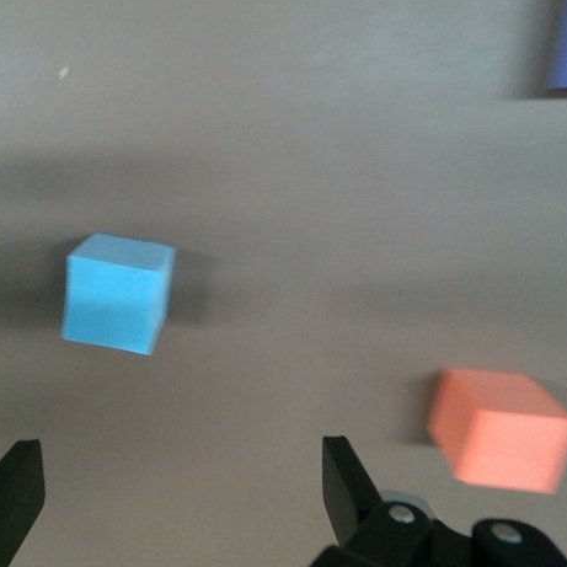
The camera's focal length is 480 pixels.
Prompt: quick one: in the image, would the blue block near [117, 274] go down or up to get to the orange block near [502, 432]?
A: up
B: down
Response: B

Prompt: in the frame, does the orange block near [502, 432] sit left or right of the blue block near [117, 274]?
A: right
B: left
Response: A

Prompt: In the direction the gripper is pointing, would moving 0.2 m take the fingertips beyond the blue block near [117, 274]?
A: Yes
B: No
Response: A

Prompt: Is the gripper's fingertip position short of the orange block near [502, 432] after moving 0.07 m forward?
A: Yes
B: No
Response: A

